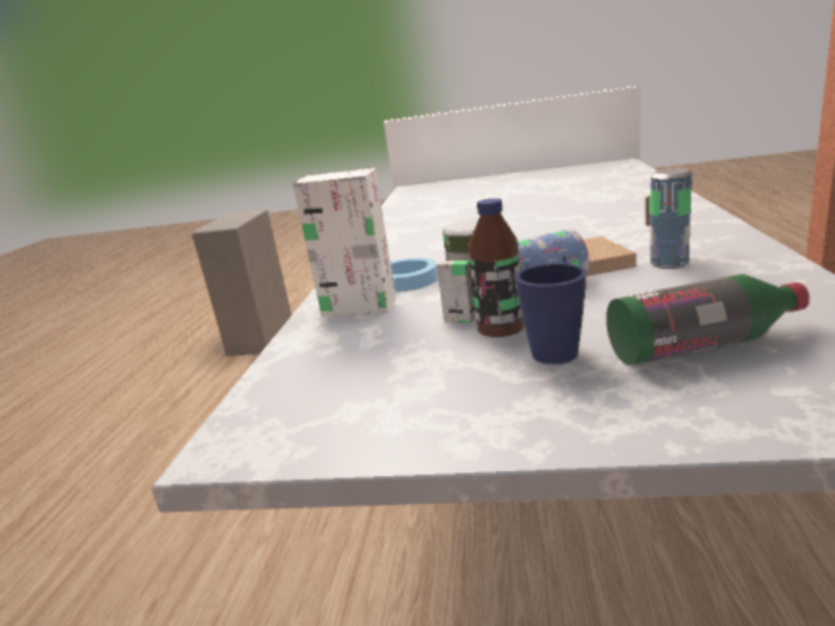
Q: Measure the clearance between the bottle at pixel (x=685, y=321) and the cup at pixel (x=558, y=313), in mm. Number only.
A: 24
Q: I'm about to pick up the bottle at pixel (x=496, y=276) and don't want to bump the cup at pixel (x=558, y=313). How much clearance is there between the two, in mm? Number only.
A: 36
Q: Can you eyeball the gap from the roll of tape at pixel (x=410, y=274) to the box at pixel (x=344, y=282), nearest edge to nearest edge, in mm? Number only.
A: 31
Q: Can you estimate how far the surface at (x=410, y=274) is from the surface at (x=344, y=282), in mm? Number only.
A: 119
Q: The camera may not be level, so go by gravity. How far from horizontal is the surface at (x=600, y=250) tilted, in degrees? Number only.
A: 1
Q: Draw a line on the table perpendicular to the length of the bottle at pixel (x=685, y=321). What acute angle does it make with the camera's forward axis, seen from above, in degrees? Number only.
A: 10
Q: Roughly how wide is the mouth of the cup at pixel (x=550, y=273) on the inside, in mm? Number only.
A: 64
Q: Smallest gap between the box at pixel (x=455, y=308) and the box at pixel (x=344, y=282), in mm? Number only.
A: 94
